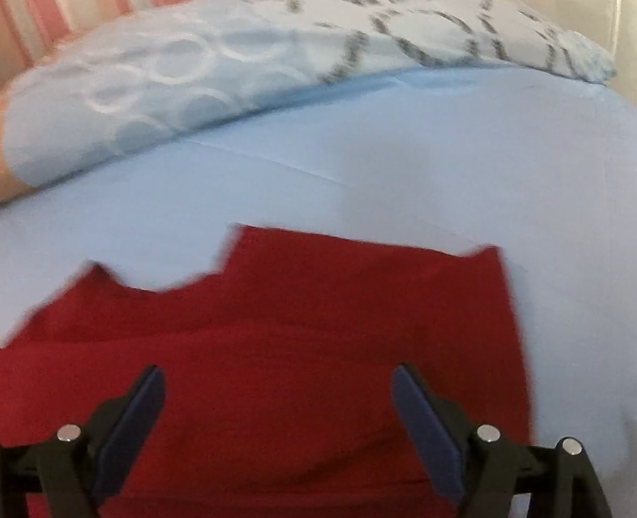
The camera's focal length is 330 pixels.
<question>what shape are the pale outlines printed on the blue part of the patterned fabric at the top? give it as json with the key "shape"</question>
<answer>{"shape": "circle"}</answer>
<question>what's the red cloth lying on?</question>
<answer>the red cloth is lying on the light blue sheet.</answer>
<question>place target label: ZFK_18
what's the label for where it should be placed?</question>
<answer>ZFK_18</answer>
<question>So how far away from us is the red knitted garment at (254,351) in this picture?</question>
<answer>191 millimetres</answer>
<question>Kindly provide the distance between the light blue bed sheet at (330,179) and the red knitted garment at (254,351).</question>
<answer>178 millimetres</answer>
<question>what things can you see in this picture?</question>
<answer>a red piece of cloth, a light blue sheet, some patterned fabric at the top and two dark gripper fingers.</answer>
